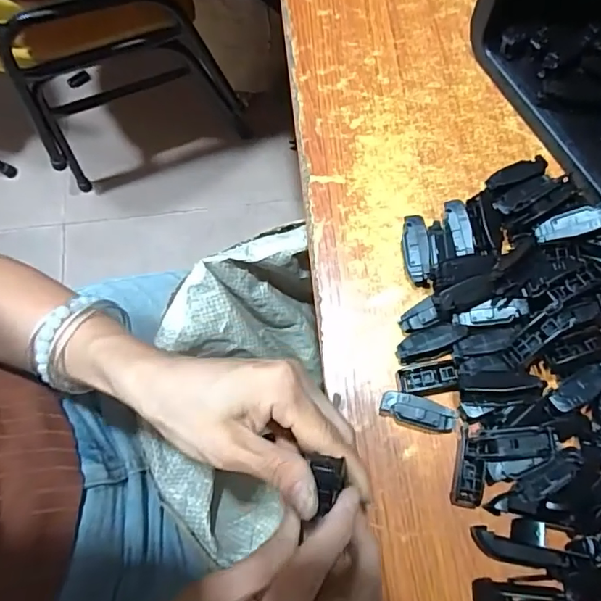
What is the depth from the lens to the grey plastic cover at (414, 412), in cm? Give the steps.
Opposite edges: (380, 402), (458, 423)
Real size across the view ≈ 5.3 cm
Size in pixels = √((458 − 380)² + (423 − 402)²) = 81 px
Focal length ≈ 500 px
Depth = focal length × real size ÷ size in pixels = 500 × 5.3 ÷ 81 = 32.7 cm
